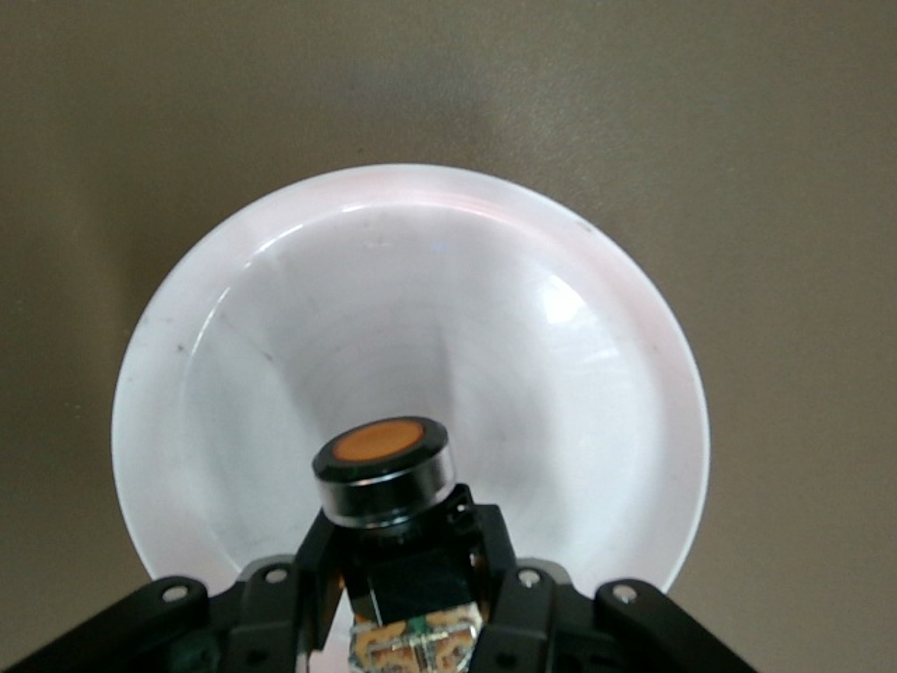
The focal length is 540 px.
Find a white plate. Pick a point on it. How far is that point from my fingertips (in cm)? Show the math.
Where the fingertips would meet: pixel (416, 536), depth ≈ 16.4 cm
White plate: pixel (369, 293), depth ≈ 17.3 cm
Ahead = object depth - fingertip depth = 17.3 - 16.4 = 0.9 cm
Right of the fingertips ≈ -1.5 cm
Down from the fingertips ≈ -7.4 cm
Distance = √(ahead² + right² + down²) = √(0.9² + (-1.5)² + (-7.4)²) = 7.6 cm
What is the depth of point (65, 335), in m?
0.18
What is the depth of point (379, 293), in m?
0.17
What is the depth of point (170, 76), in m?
0.16
